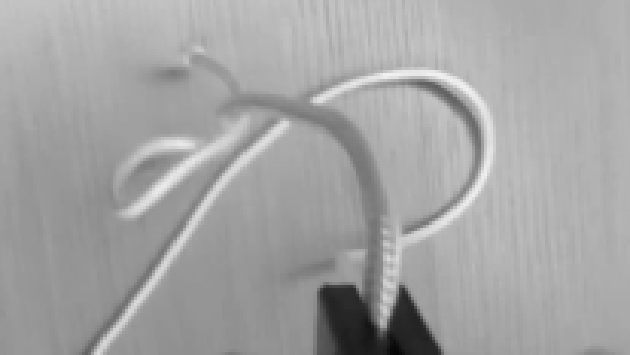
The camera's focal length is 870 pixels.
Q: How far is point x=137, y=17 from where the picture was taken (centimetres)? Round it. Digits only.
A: 40
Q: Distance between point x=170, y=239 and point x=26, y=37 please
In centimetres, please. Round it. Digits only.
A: 11
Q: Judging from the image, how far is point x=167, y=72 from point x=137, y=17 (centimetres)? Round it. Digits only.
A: 3
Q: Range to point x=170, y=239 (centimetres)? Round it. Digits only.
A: 41
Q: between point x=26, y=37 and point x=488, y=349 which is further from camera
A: point x=488, y=349
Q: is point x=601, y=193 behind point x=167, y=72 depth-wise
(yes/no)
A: Yes
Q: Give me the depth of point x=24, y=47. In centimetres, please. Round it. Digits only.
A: 39
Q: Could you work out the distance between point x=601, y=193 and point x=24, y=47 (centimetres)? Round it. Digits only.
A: 32
